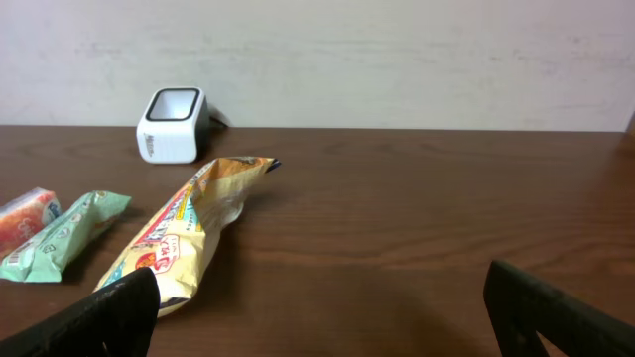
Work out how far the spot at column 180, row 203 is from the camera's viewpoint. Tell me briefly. About 275mm.
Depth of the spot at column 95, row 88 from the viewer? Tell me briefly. The depth is 578mm.
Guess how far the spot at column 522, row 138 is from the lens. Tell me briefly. That's 583mm.
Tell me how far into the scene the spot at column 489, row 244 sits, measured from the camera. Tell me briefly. 348mm, roughly.
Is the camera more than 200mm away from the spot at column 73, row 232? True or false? True.
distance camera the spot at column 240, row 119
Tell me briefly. 604mm or so.
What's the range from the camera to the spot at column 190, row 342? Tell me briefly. That's 255mm.
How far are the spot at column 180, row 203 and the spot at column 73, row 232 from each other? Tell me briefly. My estimate is 122mm.
